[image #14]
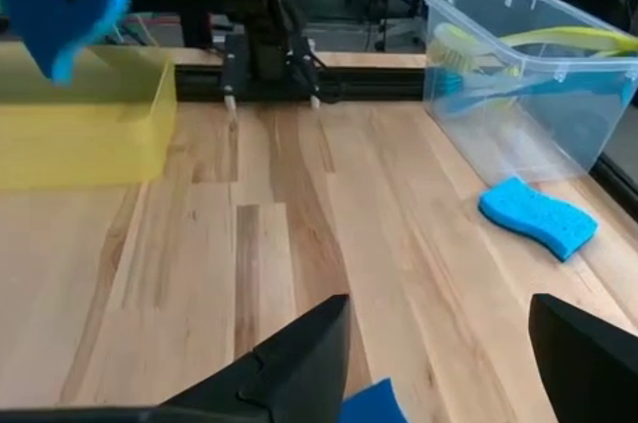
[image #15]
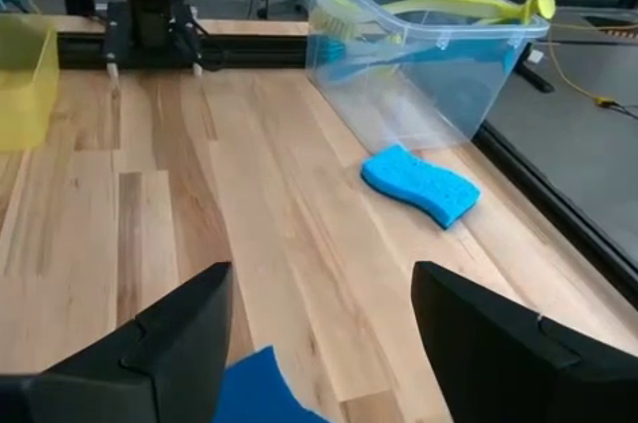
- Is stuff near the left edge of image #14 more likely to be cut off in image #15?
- yes
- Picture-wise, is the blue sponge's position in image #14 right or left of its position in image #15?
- right
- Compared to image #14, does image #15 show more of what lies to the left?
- no
